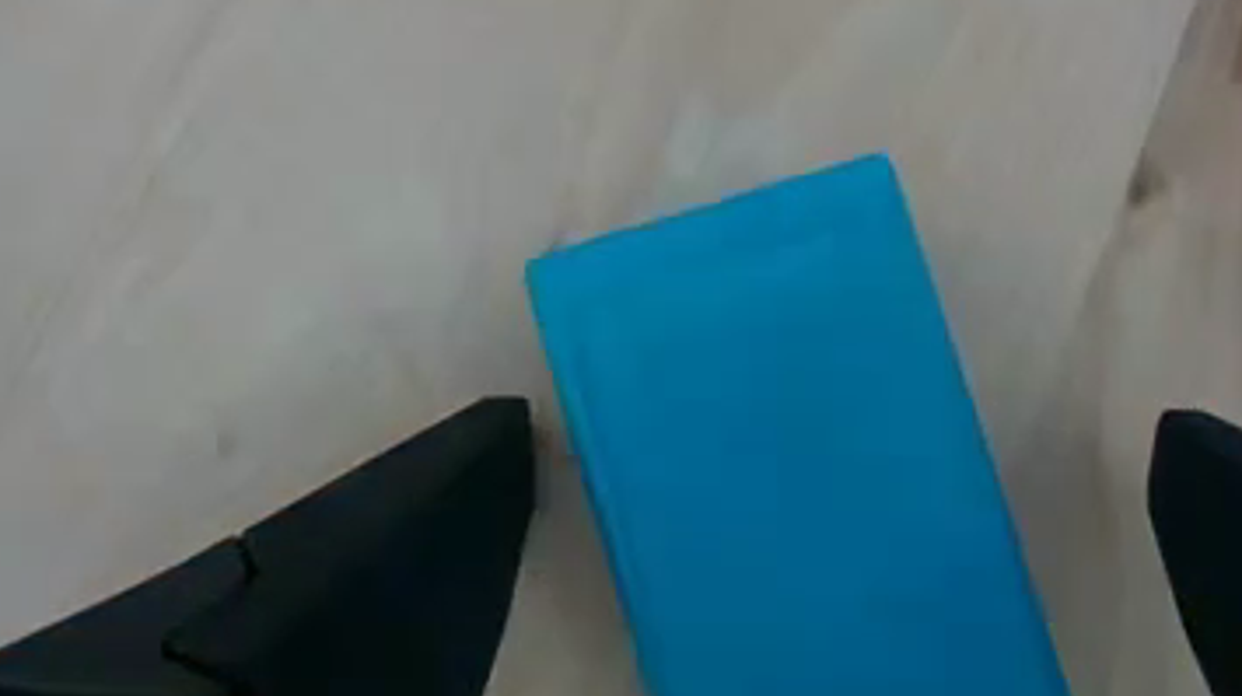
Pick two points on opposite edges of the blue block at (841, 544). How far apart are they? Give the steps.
Physical span ~ 3.3 cm
Endpoints: (623, 612), (1001, 495)
Span in the image = sqrt((1001 - 623)**2 + (612 - 495)**2) = 396 px
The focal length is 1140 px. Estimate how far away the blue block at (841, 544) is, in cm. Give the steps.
Distance = focal length * physical span / span in the image = 1140 * 3.3 / 396 = 9.5 cm
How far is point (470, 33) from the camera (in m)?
0.114
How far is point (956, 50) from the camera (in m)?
0.118
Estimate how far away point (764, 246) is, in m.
0.096
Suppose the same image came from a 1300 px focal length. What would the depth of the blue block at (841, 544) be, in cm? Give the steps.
Distance = focal length * physical span / span in the image = 1300 * 3.3 / 396 = 10.8 cm
